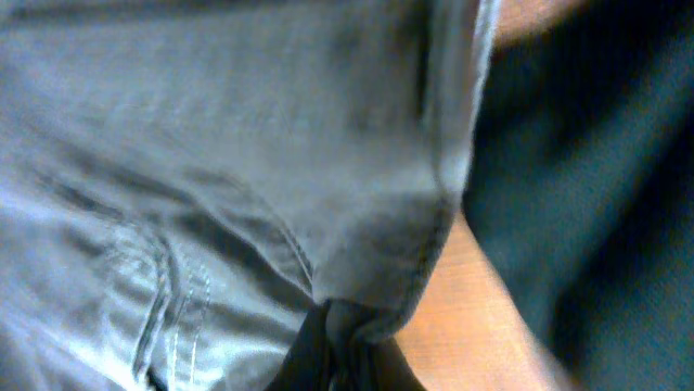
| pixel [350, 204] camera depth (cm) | 10.6 |
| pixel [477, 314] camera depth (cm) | 11.0 |
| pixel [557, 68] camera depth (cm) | 7.6 |
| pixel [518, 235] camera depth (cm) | 9.2 |
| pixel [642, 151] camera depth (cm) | 7.4 |
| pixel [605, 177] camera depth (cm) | 8.1 |
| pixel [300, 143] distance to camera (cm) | 10.5 |
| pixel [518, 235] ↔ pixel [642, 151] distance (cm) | 3.2 |
